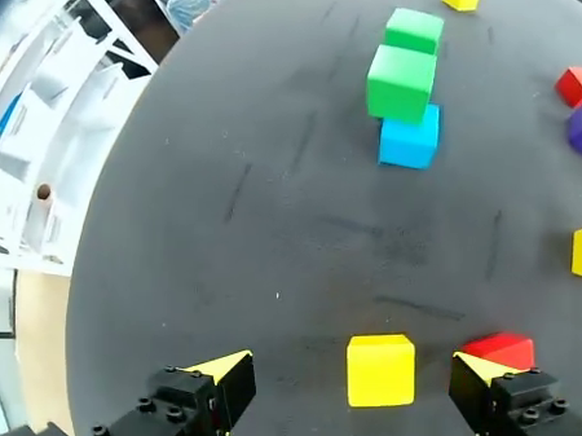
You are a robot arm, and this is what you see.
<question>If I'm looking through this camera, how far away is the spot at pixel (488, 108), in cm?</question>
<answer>15.1</answer>
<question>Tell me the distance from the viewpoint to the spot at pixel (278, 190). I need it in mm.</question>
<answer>169</answer>
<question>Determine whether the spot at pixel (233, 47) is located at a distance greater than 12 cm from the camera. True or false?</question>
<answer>True</answer>
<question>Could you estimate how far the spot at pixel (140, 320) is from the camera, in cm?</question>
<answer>17.2</answer>
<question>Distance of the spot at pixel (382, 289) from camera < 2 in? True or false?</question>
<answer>False</answer>
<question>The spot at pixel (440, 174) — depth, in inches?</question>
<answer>5.8</answer>
